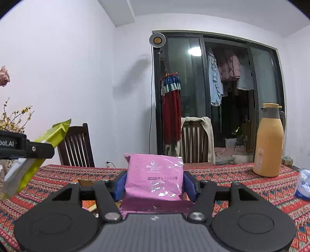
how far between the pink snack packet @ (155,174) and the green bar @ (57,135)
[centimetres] 14.4 centimetres
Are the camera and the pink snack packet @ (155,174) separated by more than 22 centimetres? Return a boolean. false
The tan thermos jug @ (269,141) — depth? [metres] 0.454 metres
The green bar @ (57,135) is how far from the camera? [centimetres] 16.7 centimetres
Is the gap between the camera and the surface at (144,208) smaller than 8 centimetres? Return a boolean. false
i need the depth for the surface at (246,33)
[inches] 63.2 inches
